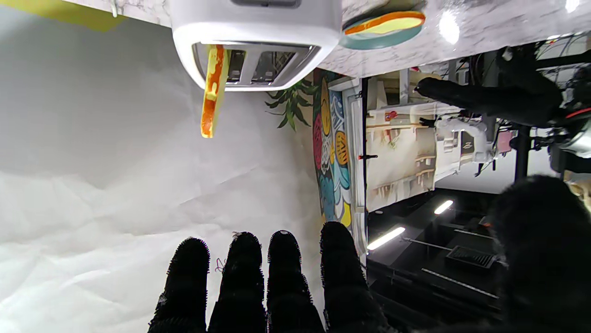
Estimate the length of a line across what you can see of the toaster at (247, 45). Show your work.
Real size ~ 12.4 cm
Edges: (175, 45), (335, 45)
Size in the image = 335 - 175 = 160 px
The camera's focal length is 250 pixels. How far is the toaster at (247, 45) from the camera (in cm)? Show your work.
Distance from the camera = focal length * real size / size in the image = 250 * 12.4 / 160 = 19.4 cm
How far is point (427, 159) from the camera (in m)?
3.830
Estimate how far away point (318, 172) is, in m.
1.237
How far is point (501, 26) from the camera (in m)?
0.592
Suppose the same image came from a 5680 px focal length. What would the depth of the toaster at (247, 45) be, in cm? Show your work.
Distance from the camera = focal length * real size / size in the image = 5680 * 12.4 / 160 = 440.2 cm
